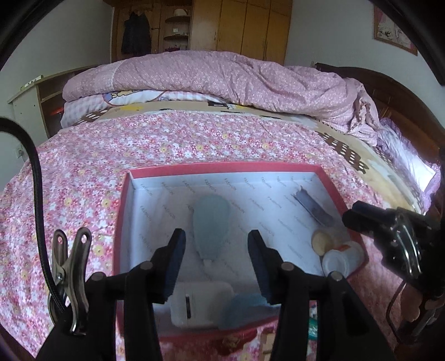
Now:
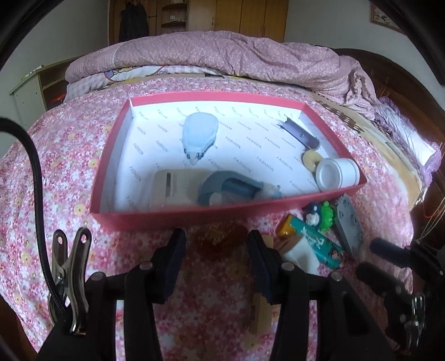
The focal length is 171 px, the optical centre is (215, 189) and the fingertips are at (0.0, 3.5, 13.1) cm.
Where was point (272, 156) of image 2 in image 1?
[284, 245]
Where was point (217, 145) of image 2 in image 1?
[229, 239]
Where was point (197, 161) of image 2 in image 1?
[212, 266]
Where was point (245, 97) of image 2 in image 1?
[257, 166]
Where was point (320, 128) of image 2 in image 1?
[332, 197]
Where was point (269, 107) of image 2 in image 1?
[283, 174]
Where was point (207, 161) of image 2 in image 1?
[220, 261]
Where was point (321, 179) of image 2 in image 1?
[327, 268]
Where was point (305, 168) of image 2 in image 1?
[313, 252]
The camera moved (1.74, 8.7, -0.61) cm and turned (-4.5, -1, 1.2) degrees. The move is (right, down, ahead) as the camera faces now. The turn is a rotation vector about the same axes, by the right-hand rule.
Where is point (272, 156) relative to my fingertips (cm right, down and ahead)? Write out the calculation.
Same point in image 1: (284, 245)
Lens distortion: too large to triangulate
Depth ≈ 18.7 cm
Right of the camera ≈ 6.6 cm
Down from the camera ≈ -3.9 cm
Offset = (right, down, depth) - fingertips = (6.6, -3.9, 18.7) - (0.0, 3.5, 13.1) = (6.6, -7.4, 5.6) cm
Between the fingers? no
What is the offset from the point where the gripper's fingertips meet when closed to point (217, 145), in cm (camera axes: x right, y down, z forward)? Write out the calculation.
Same point in image 1: (229, 239)
Lens distortion: small
With the camera's turn undone = (229, 239) rotated by (4.5, 1, -1.2) degrees = (233, 224)
Disparity in y = 224 - 145 = 79 px
Pixels from centre = 224 - 189 = 35 px
Depth = (focal length * move down - pixels from centre * move ahead) / disparity = (171 * 8.7 - 35 * (-0.61)) / 79 = (1487.7 - (-21.35)) / 79 = 1509.05 / 79 = 19.1 cm
Right of the camera ≈ 0.2 cm
Down from the camera ≈ -5.1 cm
Offset = (right, down, depth) - fingertips = (0.2, -5.1, 19.1) - (0.0, 3.5, 13.1) = (0.2, -8.6, 6.0) cm
Between the fingers? no
